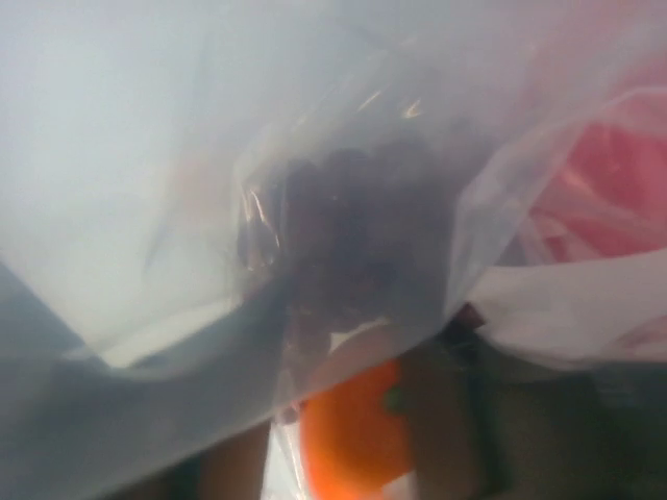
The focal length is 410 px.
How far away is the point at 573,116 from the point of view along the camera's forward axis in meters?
0.220

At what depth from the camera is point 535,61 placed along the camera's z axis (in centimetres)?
22.3

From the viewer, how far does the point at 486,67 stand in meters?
0.227

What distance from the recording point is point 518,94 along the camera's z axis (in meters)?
0.227

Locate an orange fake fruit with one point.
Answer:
[354,434]

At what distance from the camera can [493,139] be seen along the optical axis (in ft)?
0.762

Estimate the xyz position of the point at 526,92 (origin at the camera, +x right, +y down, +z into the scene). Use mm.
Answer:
(108, -84, 226)

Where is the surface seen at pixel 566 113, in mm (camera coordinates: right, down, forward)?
(127, -71, 221)

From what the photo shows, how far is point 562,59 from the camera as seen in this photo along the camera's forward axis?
21.9cm

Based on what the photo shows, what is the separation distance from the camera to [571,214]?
216 millimetres

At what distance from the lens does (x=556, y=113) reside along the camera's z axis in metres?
0.223
